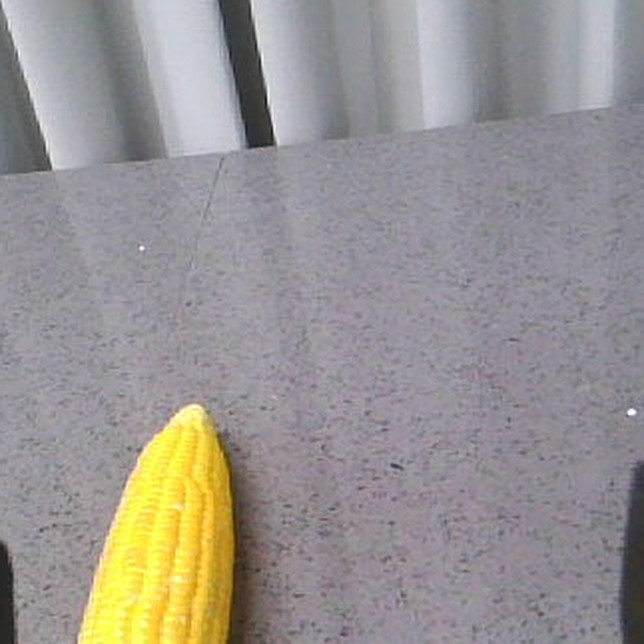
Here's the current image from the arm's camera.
Query: Left or right: which way must the jaws travel to line up with the corn?
A) right B) left
Result: B
Query: Distance the end effector must still advance to come level with the corn?
A) 16.4 cm B) 10.0 cm
Result: A
